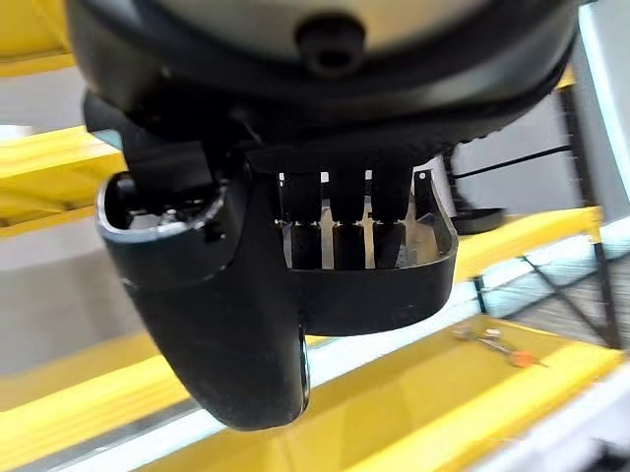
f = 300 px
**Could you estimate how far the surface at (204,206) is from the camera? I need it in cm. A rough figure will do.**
6 cm

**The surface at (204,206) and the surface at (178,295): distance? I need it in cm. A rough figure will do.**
2 cm

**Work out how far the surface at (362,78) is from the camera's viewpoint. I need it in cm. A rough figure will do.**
5 cm

